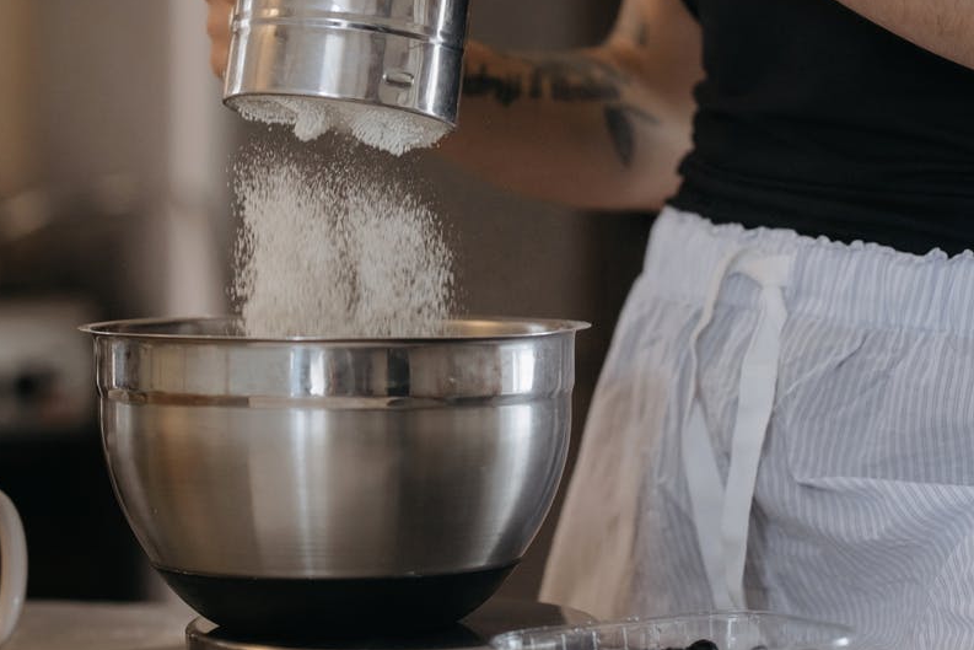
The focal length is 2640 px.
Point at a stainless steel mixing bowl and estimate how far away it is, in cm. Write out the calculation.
Position in the image: (335, 465)
Opposite edges: (109, 465), (561, 465)
Size in pixels = 561 - 109 = 452 px
True size ~ 18.8 cm
Distance from the camera = focal length * true size / size in pixels = 2640 * 18.8 / 452 = 109.8 cm
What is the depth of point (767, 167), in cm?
134.5
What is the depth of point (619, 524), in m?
1.42
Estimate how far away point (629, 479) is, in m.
1.42
